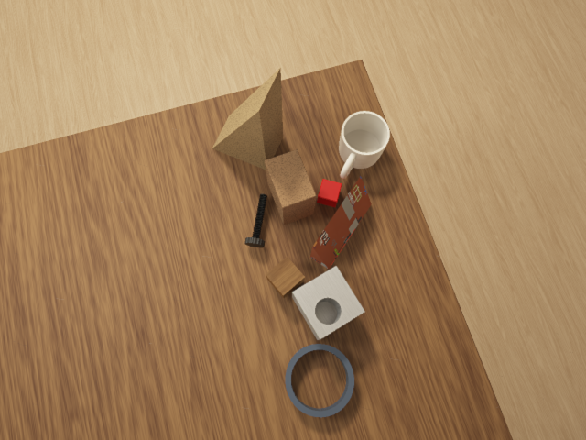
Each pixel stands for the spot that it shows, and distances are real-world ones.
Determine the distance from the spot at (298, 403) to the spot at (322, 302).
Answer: 0.135 m.
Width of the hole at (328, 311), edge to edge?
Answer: 0.034 m.
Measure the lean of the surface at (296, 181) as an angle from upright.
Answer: 90 deg.
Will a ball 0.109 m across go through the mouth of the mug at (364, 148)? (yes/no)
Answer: No.
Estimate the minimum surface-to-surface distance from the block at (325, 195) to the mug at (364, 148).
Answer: 0.008 m.
